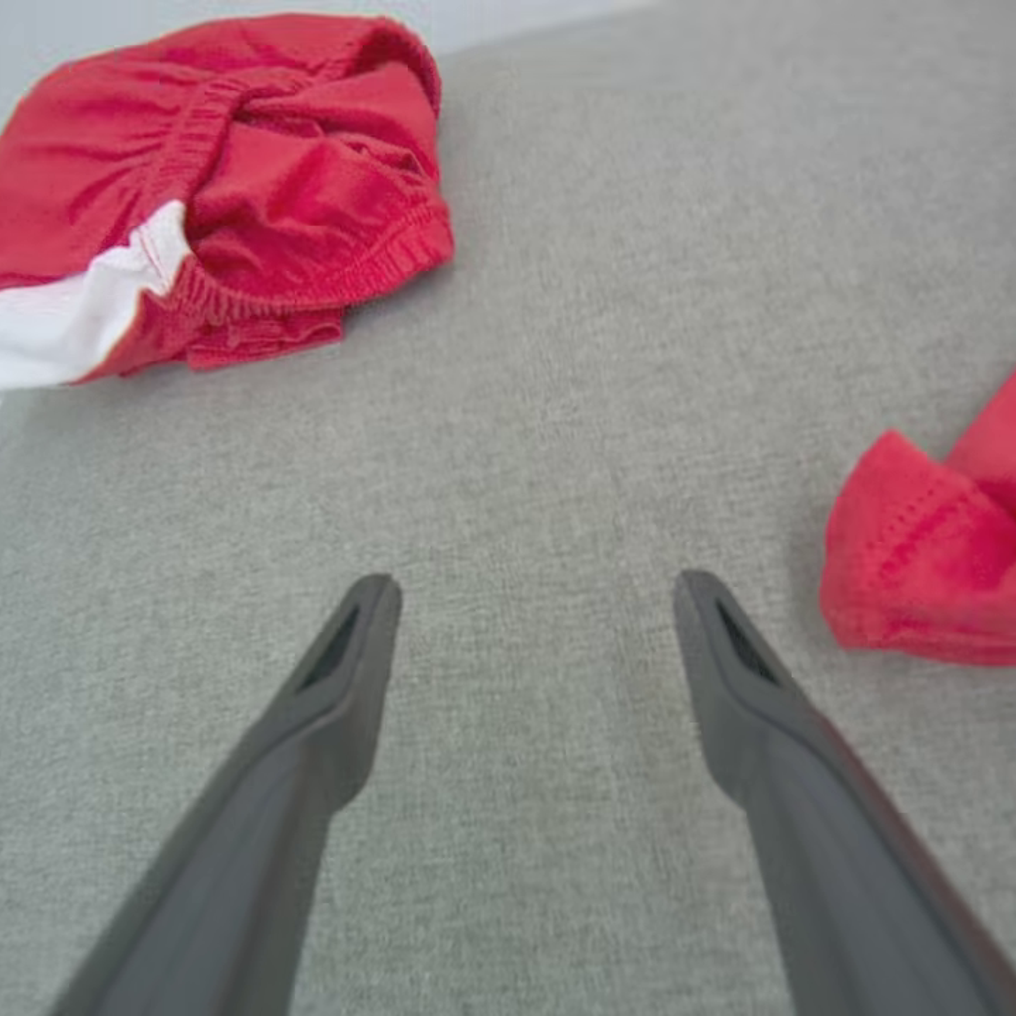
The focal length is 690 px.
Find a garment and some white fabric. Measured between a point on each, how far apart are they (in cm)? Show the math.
Garment: pixel (210, 202), depth ≈ 20.3 cm
White fabric: pixel (34, 333), depth ≈ 20.5 cm
Difference across the image ≈ 6.7 cm
Depth difference = 20.5 − 20.3 = 0.2 cm
Distance = √(difference across the image² + depth difference²) = √(6.7² + 0.2²) = 6.7 cm
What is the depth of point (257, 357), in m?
0.222
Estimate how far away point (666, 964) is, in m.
0.124
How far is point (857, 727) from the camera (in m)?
0.134
